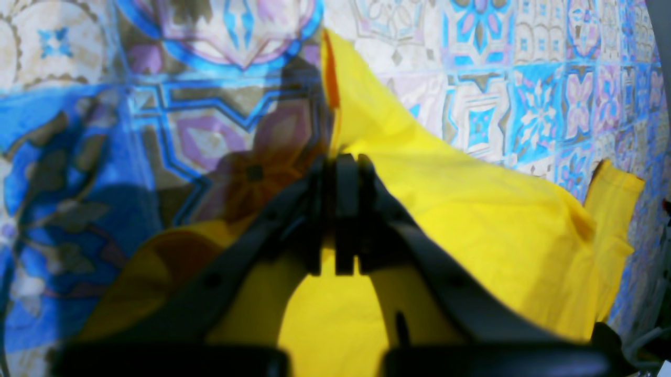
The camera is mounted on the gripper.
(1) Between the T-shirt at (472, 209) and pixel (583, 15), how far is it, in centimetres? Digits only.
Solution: 25.9
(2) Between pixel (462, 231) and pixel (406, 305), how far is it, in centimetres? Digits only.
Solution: 17.1
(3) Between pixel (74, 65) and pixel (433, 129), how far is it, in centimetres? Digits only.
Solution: 18.5
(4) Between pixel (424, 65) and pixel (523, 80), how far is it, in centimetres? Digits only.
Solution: 12.6
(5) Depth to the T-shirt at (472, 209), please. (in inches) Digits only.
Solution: 8.8
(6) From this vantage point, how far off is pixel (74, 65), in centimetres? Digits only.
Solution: 10.0
